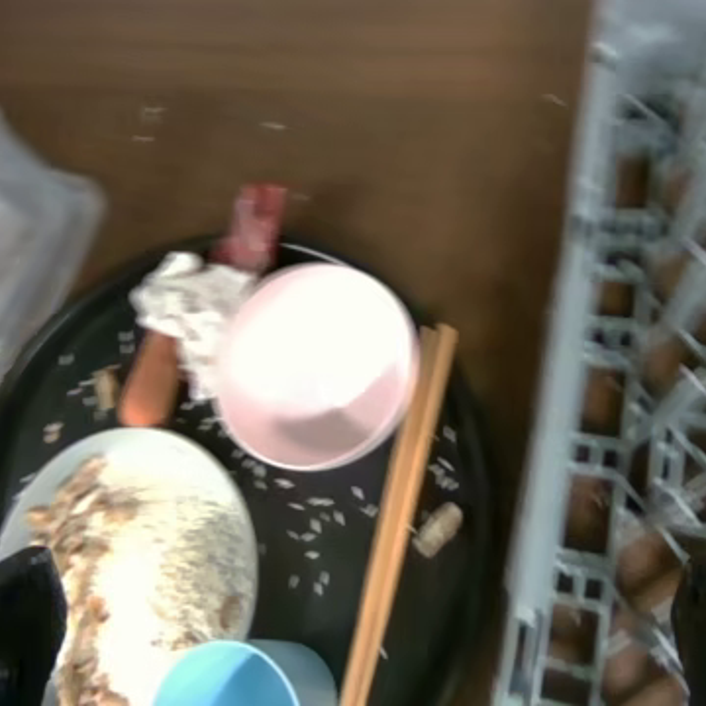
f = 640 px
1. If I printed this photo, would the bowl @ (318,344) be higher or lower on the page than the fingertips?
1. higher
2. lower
1.
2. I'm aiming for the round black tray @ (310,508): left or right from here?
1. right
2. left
2.
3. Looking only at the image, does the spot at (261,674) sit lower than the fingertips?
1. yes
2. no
1.
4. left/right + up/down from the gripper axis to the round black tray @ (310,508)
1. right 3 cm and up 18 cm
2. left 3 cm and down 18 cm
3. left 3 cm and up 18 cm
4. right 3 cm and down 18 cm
2.
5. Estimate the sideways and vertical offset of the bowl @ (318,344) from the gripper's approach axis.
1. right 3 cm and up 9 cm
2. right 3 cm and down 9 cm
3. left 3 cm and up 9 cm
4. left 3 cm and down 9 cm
4.
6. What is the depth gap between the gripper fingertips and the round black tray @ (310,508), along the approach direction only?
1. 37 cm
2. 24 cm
2.
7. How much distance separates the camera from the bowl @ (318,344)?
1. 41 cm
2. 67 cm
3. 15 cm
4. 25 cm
1.
